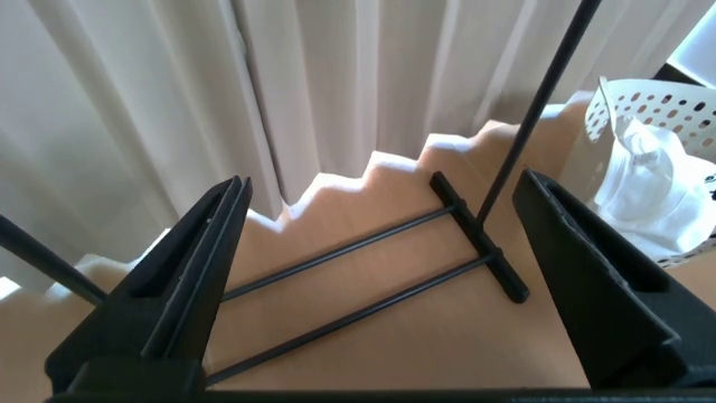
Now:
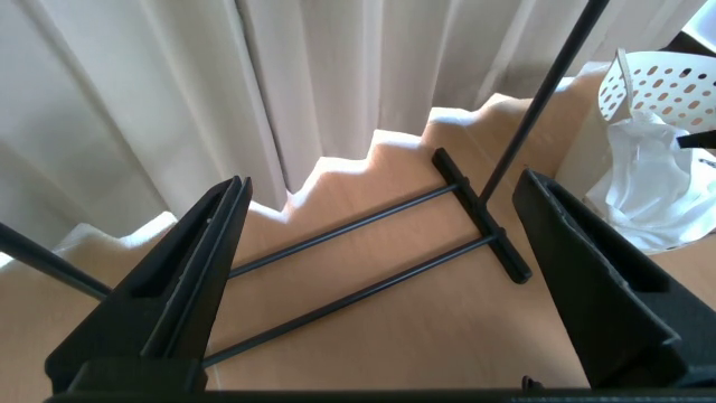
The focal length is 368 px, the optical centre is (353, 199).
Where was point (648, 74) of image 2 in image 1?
[632, 100]
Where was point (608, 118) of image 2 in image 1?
[595, 141]
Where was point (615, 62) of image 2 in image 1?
[598, 89]
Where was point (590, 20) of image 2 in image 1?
[570, 49]
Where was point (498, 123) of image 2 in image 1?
[493, 149]
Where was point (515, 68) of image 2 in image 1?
[508, 95]
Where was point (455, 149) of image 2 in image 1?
[452, 173]
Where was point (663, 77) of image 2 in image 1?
[647, 103]
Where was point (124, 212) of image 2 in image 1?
[131, 232]
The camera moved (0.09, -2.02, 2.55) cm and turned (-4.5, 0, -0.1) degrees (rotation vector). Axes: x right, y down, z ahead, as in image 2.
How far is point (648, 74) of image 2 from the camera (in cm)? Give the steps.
In image 1: (632, 100)
Lens distortion: small
With the camera's turn undone = (632, 100) rotated by (4.5, 0, 0.1) degrees = (639, 69)
Disparity in x = 639 - 648 = -9 px, too small to triangulate
Estimated depth ≈ 83.4 cm
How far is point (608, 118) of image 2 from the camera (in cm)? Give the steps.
In image 1: (595, 141)
Lens distortion: small
With the camera's turn undone = (595, 141) rotated by (4.5, 0, 0.1) degrees = (599, 111)
Disparity in x = 599 - 608 = -9 px, too small to triangulate
Estimated depth ≈ 73.6 cm
